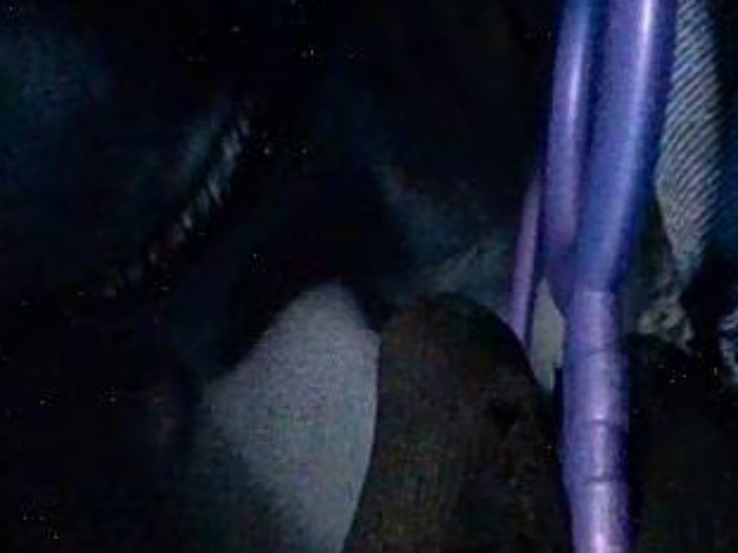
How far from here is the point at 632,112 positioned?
75 mm

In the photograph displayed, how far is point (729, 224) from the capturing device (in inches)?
3.71

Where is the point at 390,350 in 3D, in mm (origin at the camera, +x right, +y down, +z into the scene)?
(2, 7, 91)

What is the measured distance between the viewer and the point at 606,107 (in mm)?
76

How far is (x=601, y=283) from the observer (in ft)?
0.257

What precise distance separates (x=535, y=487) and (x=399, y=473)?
1.0 cm

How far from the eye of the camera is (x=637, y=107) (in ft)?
0.245

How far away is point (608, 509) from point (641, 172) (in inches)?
1.06

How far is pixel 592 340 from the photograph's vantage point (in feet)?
0.250

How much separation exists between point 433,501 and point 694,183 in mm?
49

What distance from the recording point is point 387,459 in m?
0.074

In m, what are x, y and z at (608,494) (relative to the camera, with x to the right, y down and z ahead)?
(0.018, 0.016, 0.069)

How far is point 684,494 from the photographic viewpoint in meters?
0.066
